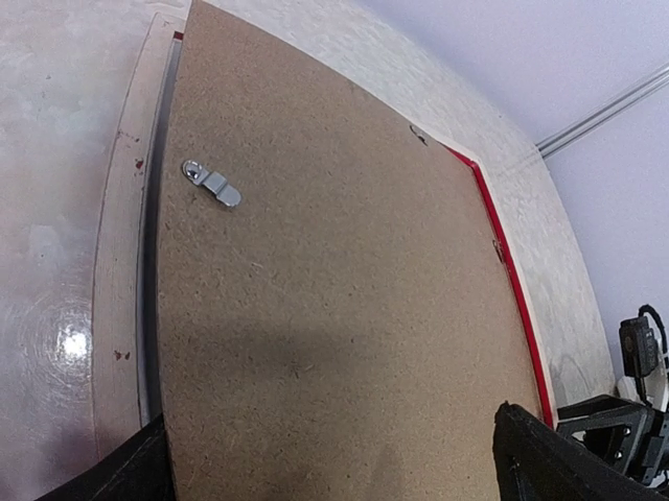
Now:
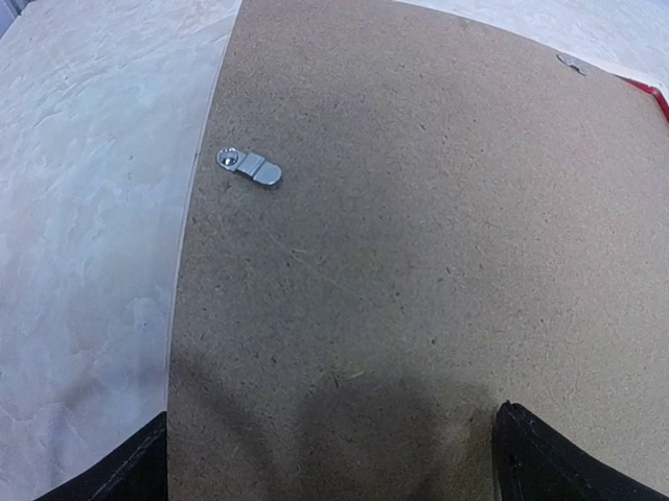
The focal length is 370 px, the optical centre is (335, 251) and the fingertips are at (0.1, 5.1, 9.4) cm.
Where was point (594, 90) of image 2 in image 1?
[433, 158]
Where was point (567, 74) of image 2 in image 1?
[416, 143]
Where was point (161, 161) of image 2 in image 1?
[81, 92]
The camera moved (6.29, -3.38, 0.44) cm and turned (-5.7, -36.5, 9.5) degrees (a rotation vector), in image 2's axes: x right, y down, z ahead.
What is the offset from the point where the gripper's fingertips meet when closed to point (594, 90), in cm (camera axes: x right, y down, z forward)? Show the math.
In image 1: (433, 158)
Lens distortion: too large to triangulate
Estimated depth ≈ 16.8 cm
Right of the camera ≈ 15.5 cm
Down from the camera ≈ -9.6 cm
Offset = (right, down, depth) - fingertips = (15.5, -9.6, 16.8) - (0.1, 5.1, 9.4) = (15.4, -14.7, 7.4) cm
Would the fingertips close on that exact spot? no
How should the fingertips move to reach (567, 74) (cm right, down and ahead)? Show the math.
In image 1: (416, 143)
Lens distortion: too large to triangulate
Estimated depth ≈ 16.9 cm
Right of the camera ≈ 13.5 cm
Down from the camera ≈ -10.3 cm
Offset = (right, down, depth) - fingertips = (13.5, -10.3, 16.9) - (0.1, 5.1, 9.4) = (13.4, -15.4, 7.5) cm
Would the fingertips close on that exact spot? no
